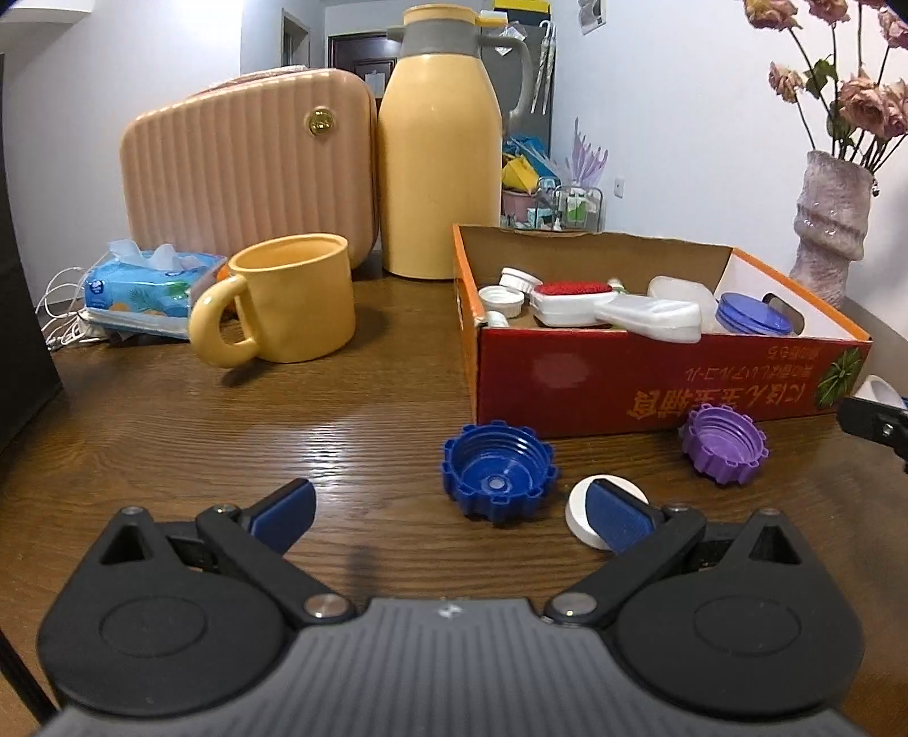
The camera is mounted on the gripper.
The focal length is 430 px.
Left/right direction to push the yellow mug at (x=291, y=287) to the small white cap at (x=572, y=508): right.
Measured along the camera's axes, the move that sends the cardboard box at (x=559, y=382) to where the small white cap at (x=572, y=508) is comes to 0.0 cm right, 5.8 cm down and 2.8 cm back.
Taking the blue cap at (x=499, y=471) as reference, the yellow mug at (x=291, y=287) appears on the left side in the photo.
